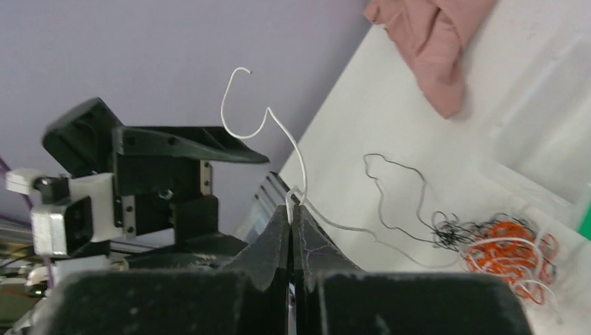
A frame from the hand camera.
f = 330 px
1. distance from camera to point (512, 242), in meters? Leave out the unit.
0.388
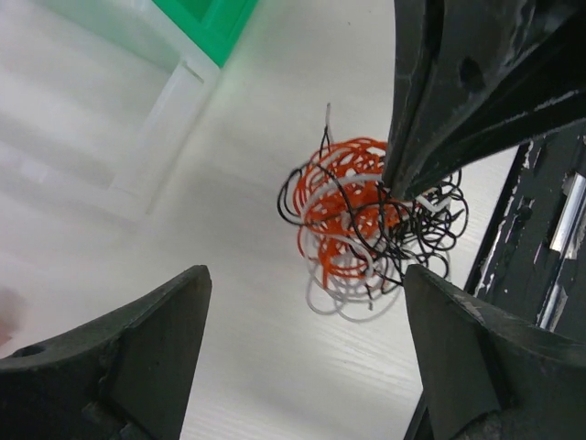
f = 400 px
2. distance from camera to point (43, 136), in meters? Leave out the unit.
0.294
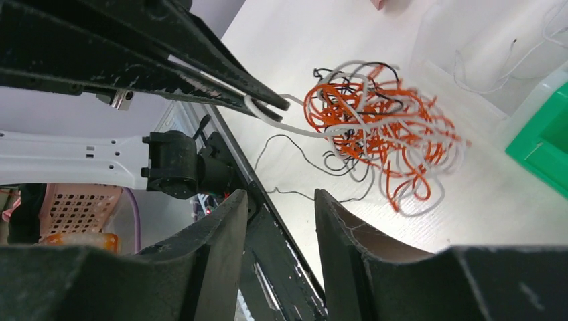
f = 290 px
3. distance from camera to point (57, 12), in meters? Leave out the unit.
0.093
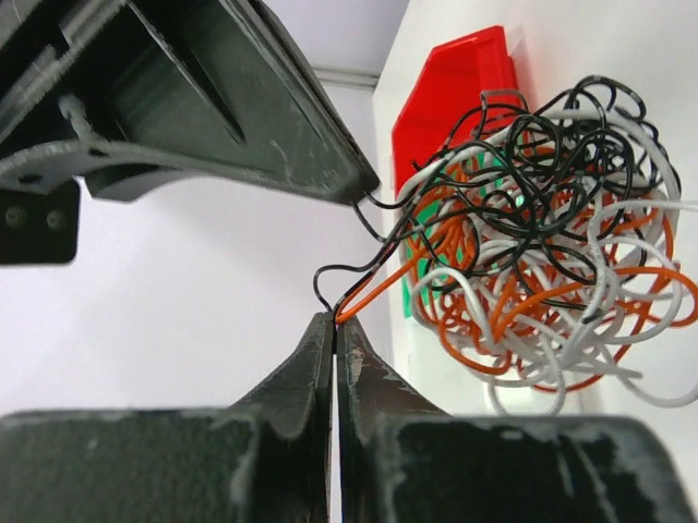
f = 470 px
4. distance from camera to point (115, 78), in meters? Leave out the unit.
0.137
